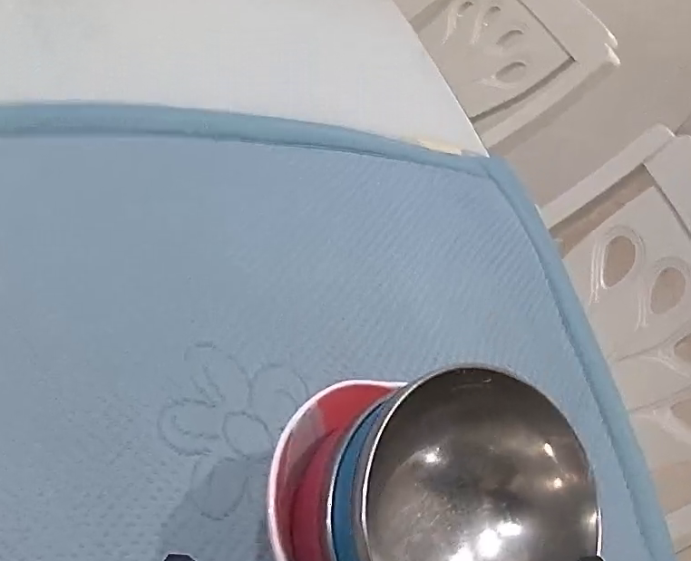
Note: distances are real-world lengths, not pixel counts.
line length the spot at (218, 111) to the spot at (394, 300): 20.1 cm
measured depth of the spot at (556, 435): 20.4 cm
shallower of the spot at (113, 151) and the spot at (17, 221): the spot at (17, 221)
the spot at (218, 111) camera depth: 41.2 cm
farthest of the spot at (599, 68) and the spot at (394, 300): the spot at (599, 68)
